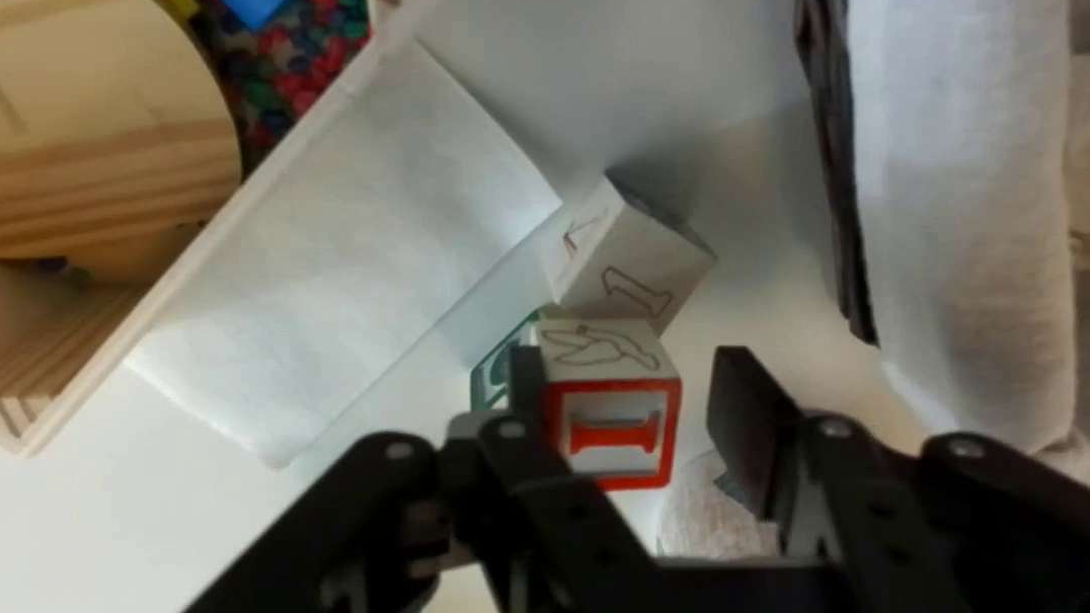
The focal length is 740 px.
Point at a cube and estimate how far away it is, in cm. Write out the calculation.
Location: (626, 261)
Endpoints: (568, 224), (680, 308)
Apparent size = √((680 - 568)² + (308 - 224)²) = 140 px
Physical size ≈ 3.6 cm
Distance from the camera = focal length × physical size / apparent size = 740 × 3.6 / 140 = 19.0 cm
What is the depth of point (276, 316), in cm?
21.1
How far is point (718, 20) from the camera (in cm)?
18.4
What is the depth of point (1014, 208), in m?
0.12
